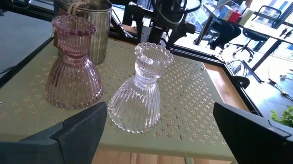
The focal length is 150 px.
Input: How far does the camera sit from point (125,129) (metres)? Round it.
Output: Maybe 0.18 metres.
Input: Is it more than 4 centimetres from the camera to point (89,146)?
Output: yes
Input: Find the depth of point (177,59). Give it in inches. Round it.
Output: About 13 inches.
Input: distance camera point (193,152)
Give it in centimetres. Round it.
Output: Somewhere near 18 centimetres.
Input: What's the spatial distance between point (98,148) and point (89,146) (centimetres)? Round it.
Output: 10 centimetres or so.
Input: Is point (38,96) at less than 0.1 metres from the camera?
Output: no
